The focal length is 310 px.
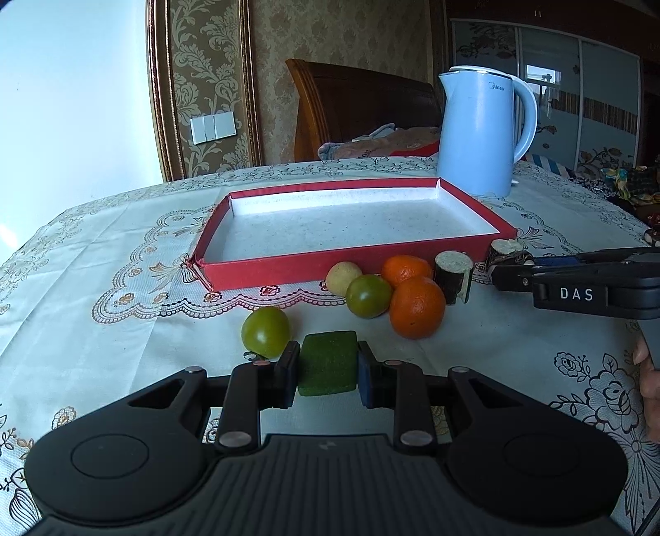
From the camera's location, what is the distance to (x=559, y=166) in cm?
158.5

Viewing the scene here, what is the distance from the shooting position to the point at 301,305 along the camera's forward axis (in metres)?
0.25

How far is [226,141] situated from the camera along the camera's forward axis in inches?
38.90

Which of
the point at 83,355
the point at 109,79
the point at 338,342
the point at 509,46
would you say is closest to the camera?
the point at 338,342

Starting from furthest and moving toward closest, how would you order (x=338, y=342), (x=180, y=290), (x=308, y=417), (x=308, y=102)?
(x=308, y=102) > (x=180, y=290) > (x=308, y=417) > (x=338, y=342)

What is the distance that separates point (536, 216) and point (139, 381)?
0.54 m

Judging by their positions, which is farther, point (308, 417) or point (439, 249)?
point (439, 249)

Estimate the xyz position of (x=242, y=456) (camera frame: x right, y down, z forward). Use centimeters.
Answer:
(-1.8, 3.9, 5.6)

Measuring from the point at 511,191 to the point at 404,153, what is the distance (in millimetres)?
780

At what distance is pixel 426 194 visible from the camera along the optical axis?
444 mm

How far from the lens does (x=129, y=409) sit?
62 millimetres

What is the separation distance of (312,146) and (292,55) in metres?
0.46

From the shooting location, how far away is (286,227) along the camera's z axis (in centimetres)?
37.7

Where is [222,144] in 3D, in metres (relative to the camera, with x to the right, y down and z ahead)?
(-0.366, -0.458, 0.978)

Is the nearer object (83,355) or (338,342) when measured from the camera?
(338,342)

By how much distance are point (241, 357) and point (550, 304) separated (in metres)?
0.20

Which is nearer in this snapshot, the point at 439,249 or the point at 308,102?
the point at 439,249

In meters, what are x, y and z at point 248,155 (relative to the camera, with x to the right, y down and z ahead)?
(-0.295, -0.450, 1.090)

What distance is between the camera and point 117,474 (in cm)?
4.0

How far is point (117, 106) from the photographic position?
2.176 feet

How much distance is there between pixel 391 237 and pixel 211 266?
19.8cm

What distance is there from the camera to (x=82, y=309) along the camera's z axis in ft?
0.82

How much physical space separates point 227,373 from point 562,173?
84.66 inches
